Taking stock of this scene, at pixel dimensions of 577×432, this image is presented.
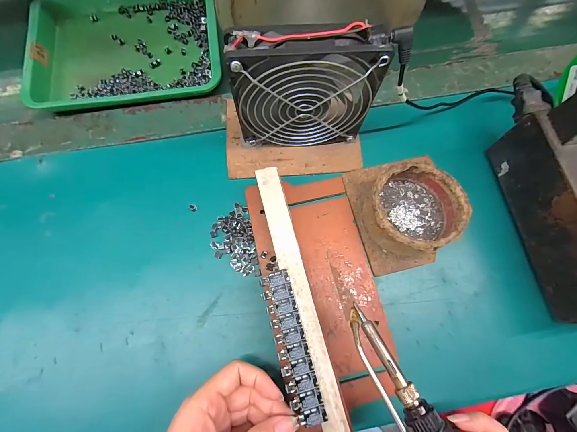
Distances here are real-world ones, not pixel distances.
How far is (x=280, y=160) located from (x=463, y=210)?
17.9 cm

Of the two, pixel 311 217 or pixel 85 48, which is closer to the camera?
pixel 311 217

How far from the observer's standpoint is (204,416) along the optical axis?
0.19 meters

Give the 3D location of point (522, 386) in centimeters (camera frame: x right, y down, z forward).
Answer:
(21.0, 15.3, 25.2)

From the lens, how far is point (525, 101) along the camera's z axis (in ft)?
0.87

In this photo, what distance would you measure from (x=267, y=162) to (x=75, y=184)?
0.20m

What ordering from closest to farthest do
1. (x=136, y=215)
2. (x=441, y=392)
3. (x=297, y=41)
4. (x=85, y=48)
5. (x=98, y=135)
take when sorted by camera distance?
(x=297, y=41) < (x=441, y=392) < (x=136, y=215) < (x=98, y=135) < (x=85, y=48)

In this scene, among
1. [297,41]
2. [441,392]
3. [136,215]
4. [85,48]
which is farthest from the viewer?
[85,48]

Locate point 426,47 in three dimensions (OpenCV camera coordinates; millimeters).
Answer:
(175, -214, 358)

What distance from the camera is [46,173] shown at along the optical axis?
293 mm

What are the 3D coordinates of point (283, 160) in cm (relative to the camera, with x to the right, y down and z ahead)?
(-0.5, -5.9, 30.1)

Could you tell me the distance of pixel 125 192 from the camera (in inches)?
11.35

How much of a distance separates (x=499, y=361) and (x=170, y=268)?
12.38 inches

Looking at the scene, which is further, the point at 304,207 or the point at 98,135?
the point at 98,135

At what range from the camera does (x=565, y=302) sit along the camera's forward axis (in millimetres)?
240

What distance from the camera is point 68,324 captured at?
0.25 metres

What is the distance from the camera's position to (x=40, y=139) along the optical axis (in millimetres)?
308

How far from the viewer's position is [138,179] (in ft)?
0.96

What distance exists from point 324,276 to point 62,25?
0.45 m

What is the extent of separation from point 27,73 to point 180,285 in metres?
0.30

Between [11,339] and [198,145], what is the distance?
245 mm

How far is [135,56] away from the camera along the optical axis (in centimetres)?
34.2

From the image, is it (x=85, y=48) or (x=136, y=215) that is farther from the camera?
(x=85, y=48)
